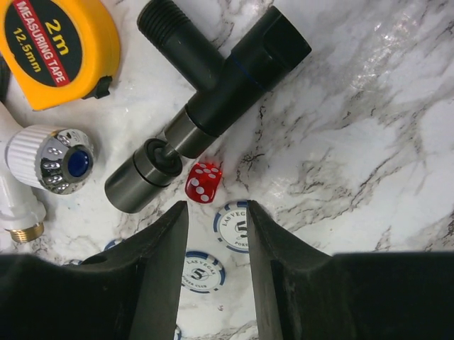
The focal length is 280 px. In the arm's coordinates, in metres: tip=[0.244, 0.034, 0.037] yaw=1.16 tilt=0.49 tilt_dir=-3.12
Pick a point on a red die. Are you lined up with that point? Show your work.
Red die: pixel (203, 180)
Spot straight below the gripper: (227, 186)
Offset right in the picture ≈ -0.010 m
Offset up in the picture ≈ 0.011 m
Picture right, in the arm's axes = (cos(yaw), sin(yaw)) = (cos(1.16), sin(1.16)) = (0.399, 0.917)
Picture up, in the arm's axes = (-sin(yaw), cos(yaw)) = (-0.917, 0.399)
Move = offset right * picture right + offset up * picture up = -0.010 * (0.399, 0.917) + 0.011 * (-0.917, 0.399) = (-0.014, -0.005) m
New position = tip + move = (0.244, 0.034) + (-0.014, -0.005) = (0.230, 0.029) m
Length of the move = sqrt((-0.014)^2 + (-0.005)^2) = 0.015 m
Lined up (within 0.02 m)? 0.015 < 0.02, so yes
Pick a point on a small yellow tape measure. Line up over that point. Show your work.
Small yellow tape measure: pixel (60, 44)
Spot straight below the gripper: (227, 186)
Offset right in the picture ≈ -0.075 m
Offset up in the picture ≈ 0.081 m
Picture right, in the arm's axes = (cos(yaw), sin(yaw)) = (cos(1.16), sin(1.16)) = (0.399, 0.917)
Picture up, in the arm's axes = (-sin(yaw), cos(yaw)) = (-0.917, 0.399)
Move = offset right * picture right + offset up * picture up = -0.075 * (0.399, 0.917) + 0.081 * (-0.917, 0.399) = (-0.104, -0.036) m
New position = tip + move = (0.244, 0.034) + (-0.104, -0.036) = (0.140, -0.002) m
Length of the move = sqrt((-0.104)^2 + (-0.036)^2) = 0.110 m
Lined up to begin with (within 0.02 m)? 0.110 >= 0.02, so no
